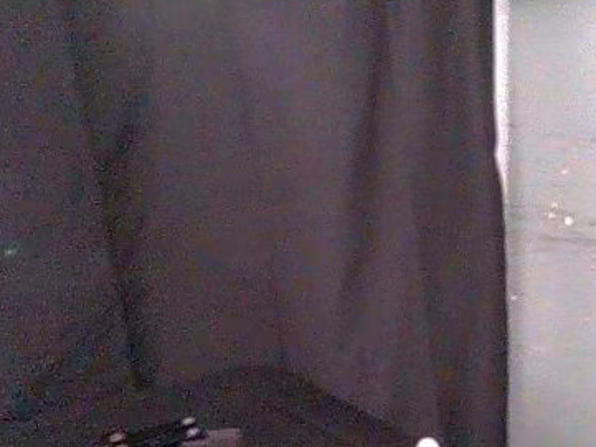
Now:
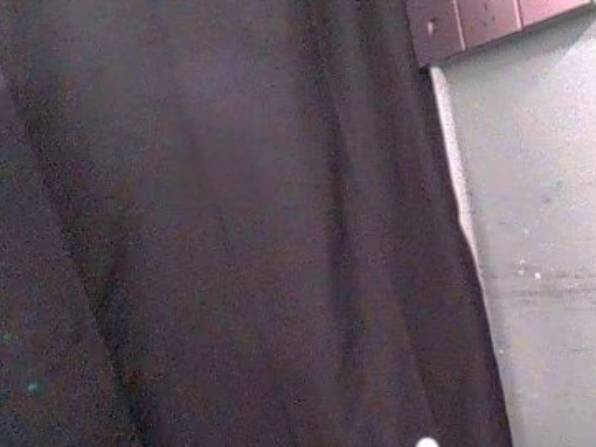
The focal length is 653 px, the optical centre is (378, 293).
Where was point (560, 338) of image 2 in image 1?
[580, 291]
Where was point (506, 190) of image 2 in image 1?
[551, 125]
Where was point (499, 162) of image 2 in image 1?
[550, 93]
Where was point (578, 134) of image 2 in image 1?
out of view
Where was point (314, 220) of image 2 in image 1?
[344, 123]
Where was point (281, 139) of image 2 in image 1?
[323, 28]
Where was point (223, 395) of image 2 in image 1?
[218, 291]
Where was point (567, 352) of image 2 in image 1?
[584, 305]
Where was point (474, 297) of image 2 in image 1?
[496, 235]
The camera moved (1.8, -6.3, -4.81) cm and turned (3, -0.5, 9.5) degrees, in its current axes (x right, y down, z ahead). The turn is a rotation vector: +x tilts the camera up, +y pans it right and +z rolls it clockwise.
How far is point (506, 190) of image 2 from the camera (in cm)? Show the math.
Match in image 1: (551, 125)
Lens distortion: small
With the camera's turn undone = (551, 125) rotated by (-3, 0.5, -9.5) degrees = (528, 134)
Shift in y = 134 - 190 = -56 px
Pixels from centre = 134 - 293 = -159 px
Depth = (focal length × move down - pixels from centre × move ahead) / shift = (653 × (-6.3) - (-159) × (-4.81)) / (-56) = (-4113.9 - 764.79) / (-56) = -4878.69 / (-56) = 87.1 cm
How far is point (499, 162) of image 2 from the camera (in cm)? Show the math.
Match in image 1: (550, 93)
Lens distortion: small
With the camera's turn undone = (550, 93) rotated by (-3, 0.5, -9.5) degrees = (521, 104)
Shift in y = 104 - 162 = -58 px
Pixels from centre = 104 - 293 = -189 px
Depth = (focal length × move down - pixels from centre × move ahead) / shift = (653 × (-6.3) - (-189) × (-4.81)) / (-58) = (-4113.9 - 909.09) / (-58) = -5022.99 / (-58) = 86.6 cm
